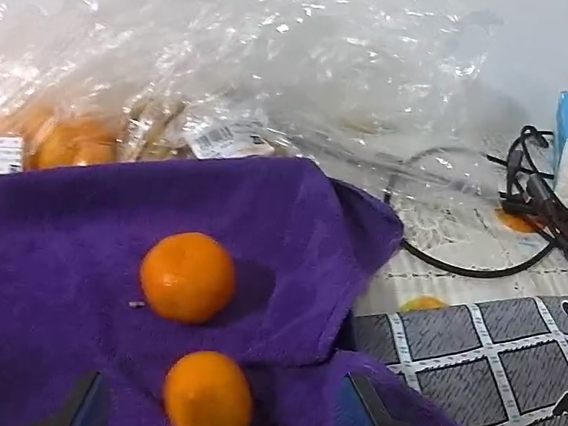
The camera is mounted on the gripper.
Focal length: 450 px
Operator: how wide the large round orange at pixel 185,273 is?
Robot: 42 mm
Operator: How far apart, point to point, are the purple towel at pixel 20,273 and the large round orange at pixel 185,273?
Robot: 113 mm
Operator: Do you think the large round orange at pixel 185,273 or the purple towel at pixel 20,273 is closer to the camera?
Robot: The large round orange
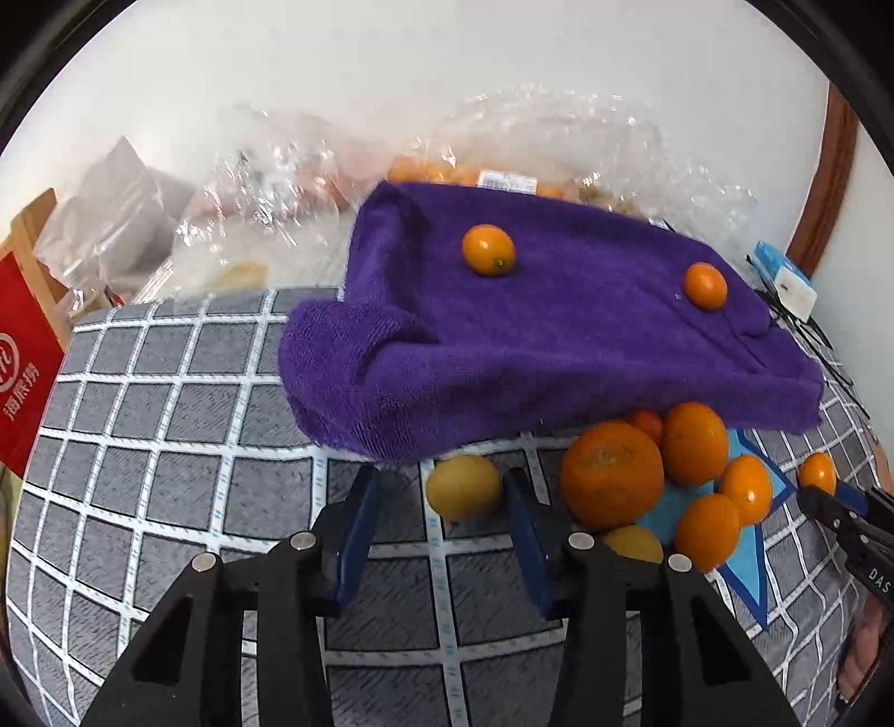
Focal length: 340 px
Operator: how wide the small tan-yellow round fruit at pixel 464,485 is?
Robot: 25 mm
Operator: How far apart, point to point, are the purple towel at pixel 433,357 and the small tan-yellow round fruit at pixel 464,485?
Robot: 42 mm
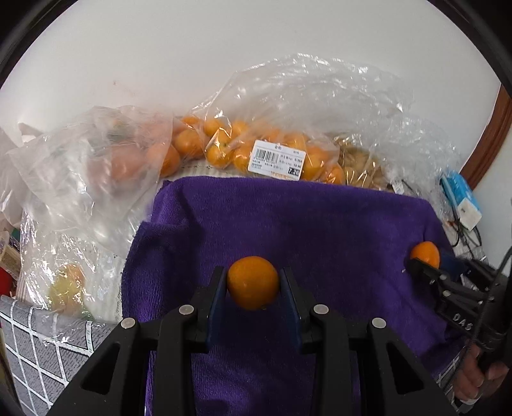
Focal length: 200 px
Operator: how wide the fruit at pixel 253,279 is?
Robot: 30 mm
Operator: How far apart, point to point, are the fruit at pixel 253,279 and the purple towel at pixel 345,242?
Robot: 116 mm
